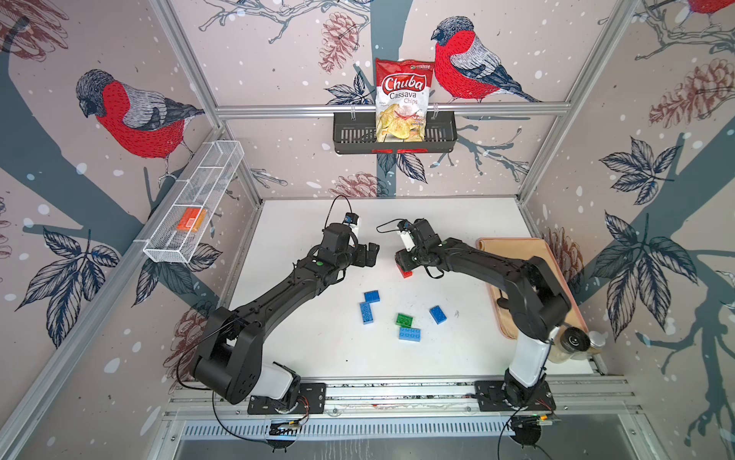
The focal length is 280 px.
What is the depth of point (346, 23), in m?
0.792
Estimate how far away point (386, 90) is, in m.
0.871
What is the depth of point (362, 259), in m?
0.771
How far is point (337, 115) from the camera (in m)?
0.930
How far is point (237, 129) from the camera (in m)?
1.025
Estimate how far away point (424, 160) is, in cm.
117.2
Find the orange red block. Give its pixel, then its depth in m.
(191, 220), 0.724 m
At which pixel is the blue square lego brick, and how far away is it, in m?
(435, 312), 0.885 m
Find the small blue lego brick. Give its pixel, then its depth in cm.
(372, 296), 91.5 cm
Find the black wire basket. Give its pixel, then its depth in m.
(351, 132), 0.963 m
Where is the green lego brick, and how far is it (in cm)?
(404, 321), 87.5 cm
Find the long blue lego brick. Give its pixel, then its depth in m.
(367, 318), 0.880 m
